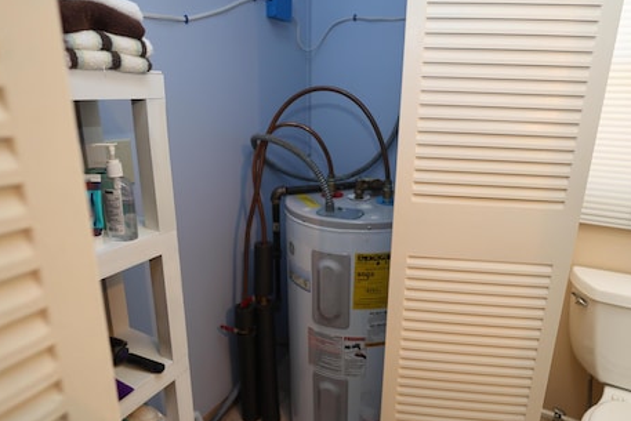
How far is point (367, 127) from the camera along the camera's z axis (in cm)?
177

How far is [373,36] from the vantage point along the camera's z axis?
1682mm

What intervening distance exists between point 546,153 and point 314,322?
911 mm

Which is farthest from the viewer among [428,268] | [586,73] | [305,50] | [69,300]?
[305,50]

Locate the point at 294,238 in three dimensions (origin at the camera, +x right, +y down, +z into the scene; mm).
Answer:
(-65, 94, 1414)

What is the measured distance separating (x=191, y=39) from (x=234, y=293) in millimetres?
947

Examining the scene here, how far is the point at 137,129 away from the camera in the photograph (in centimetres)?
86

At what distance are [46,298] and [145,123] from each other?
55cm

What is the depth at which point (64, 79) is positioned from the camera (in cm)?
33

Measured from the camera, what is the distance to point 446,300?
1.02 m

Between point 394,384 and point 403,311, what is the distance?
22 centimetres

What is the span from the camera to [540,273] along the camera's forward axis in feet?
3.13

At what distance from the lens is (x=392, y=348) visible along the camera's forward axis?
42.6 inches

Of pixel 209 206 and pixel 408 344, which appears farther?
pixel 209 206

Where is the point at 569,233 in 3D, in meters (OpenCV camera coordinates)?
(0.59, 0.05, 0.91)

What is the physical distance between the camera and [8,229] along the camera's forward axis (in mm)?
323

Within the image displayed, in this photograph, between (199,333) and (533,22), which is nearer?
(533,22)

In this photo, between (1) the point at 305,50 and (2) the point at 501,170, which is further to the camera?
(1) the point at 305,50

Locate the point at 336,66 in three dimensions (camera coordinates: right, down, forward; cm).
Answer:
(10, -62, 179)

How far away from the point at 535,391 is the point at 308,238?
2.54 feet

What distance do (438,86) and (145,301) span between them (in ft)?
3.44

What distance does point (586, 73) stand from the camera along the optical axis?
83 cm

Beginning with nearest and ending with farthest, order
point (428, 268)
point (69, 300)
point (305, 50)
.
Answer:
point (69, 300) < point (428, 268) < point (305, 50)
